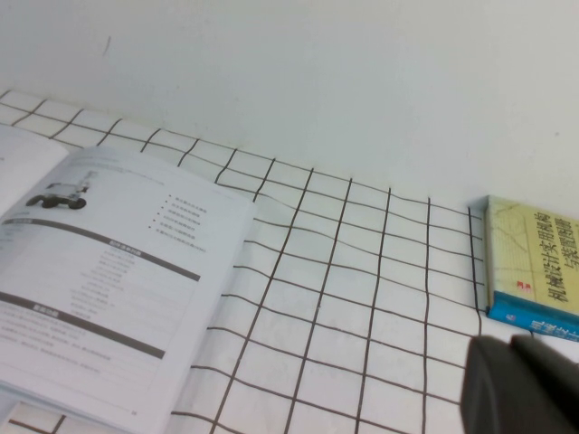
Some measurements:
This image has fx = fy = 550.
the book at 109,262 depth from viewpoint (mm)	447
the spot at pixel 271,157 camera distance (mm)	653
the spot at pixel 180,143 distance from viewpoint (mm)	642
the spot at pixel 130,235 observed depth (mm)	477
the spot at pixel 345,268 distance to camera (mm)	520
